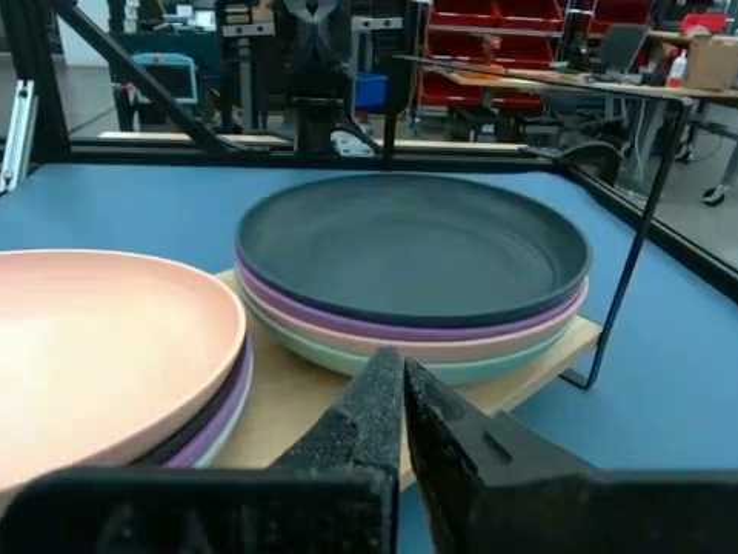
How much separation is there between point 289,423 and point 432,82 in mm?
3675

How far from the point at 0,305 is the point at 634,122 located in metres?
4.136

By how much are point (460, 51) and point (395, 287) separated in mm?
4401

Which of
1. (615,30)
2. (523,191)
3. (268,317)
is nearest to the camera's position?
(268,317)

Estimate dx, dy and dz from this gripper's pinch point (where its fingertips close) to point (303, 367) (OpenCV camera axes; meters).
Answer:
(-0.038, 0.025, 0.136)

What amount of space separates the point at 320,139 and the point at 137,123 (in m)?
2.374

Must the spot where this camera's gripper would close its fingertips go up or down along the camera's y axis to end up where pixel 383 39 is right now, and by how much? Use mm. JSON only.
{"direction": "up", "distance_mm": 247}

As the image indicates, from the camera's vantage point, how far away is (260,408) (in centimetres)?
22.4

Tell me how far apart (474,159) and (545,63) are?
3671mm

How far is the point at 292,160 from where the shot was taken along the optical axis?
2.249 feet

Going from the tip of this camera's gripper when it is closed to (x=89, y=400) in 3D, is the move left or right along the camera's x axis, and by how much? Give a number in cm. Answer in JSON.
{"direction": "left", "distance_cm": 11.8}

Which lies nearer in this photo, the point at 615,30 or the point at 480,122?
the point at 480,122

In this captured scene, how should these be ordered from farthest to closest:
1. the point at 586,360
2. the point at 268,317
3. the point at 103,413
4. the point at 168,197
the point at 168,197
the point at 586,360
the point at 268,317
the point at 103,413

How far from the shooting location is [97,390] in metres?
0.200

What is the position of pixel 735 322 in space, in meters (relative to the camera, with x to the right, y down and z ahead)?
(0.296, 0.037, 0.415)

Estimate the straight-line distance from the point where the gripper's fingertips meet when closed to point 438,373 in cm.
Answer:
10.9

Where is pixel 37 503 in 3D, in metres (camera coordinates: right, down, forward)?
(-0.024, 0.017, 0.035)

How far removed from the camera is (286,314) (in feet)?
0.704

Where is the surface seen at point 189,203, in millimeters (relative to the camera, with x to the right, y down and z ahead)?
(-202, -82, 551)

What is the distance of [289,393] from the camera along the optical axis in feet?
0.758

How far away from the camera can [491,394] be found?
0.245 m

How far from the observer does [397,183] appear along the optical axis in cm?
35.3

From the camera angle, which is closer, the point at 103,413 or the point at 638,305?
the point at 103,413

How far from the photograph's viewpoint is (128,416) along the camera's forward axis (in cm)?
18.6

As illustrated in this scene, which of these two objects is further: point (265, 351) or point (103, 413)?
point (265, 351)

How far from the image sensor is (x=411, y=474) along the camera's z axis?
20.2cm

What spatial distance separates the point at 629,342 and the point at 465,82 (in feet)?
9.490
